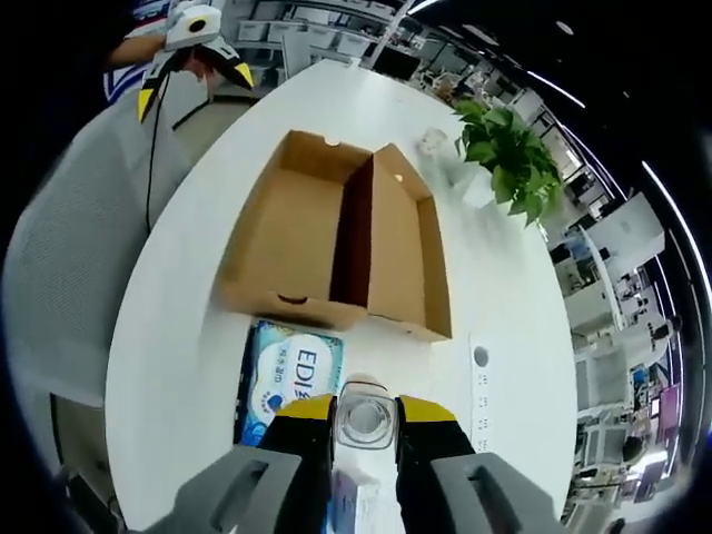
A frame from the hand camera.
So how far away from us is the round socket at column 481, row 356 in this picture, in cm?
39 cm.
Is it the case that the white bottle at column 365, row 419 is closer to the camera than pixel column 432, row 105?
Yes.
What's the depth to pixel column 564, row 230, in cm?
326 cm.
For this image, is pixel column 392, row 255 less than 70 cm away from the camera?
Yes.
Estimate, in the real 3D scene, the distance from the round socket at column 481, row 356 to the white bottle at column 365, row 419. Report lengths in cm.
37 cm.
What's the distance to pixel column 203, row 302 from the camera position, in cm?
25 cm.
